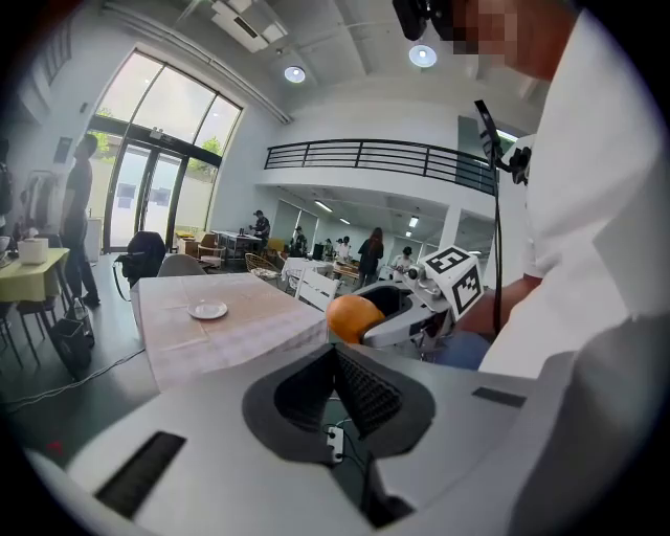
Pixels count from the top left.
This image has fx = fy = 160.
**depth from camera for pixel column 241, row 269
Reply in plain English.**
About 3.51 meters.

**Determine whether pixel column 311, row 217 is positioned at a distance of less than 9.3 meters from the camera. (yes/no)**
yes

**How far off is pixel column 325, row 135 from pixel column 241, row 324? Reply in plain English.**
Around 4.78 meters, point to point.

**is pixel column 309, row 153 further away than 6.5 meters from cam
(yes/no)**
no

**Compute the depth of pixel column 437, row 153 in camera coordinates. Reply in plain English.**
The depth is 2.61 meters.

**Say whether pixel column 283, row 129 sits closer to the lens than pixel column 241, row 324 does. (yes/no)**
no

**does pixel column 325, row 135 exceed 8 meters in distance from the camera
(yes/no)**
no

